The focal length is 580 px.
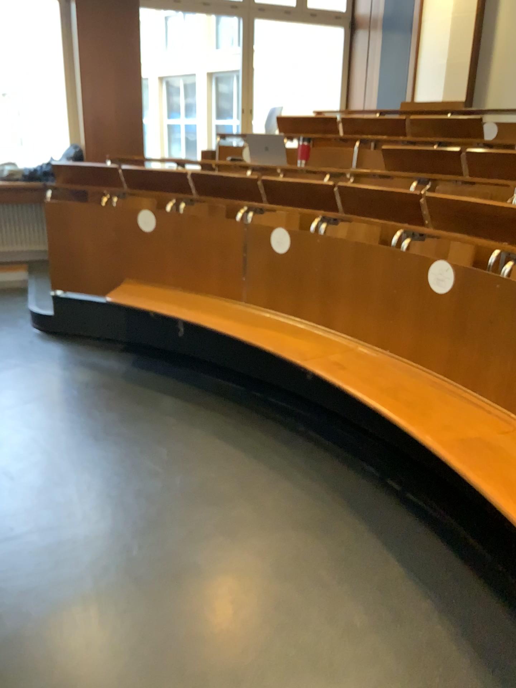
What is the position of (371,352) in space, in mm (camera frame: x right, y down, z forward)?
(556, 76, 2822)

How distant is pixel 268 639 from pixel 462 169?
2.68m

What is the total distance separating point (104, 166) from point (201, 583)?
304cm

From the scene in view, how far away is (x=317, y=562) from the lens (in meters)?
2.12

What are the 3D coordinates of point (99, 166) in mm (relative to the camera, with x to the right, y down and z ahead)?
(-1112, -1200, 4086)

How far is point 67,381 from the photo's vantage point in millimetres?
3553

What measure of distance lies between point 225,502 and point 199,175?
211 cm

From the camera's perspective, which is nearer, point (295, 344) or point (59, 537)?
point (59, 537)

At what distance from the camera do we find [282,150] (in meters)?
4.25

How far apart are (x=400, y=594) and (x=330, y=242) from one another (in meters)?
1.70

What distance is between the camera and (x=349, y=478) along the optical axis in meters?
2.64

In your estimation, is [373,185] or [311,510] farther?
[373,185]

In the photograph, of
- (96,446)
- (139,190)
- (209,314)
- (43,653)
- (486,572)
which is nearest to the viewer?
(43,653)

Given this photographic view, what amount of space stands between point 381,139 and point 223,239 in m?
1.71

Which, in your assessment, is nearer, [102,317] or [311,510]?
[311,510]

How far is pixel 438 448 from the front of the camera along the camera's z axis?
198 cm

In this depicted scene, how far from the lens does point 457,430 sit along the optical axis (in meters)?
2.12

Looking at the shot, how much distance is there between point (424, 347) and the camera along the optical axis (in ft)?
8.48

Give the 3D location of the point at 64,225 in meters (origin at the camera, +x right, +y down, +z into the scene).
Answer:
(-1.37, -0.79, 4.11)

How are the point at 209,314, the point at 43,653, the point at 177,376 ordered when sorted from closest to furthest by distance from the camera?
1. the point at 43,653
2. the point at 209,314
3. the point at 177,376

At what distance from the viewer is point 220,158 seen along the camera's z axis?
4355 millimetres

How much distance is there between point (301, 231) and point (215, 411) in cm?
110

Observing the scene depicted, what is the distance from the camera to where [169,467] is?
269cm
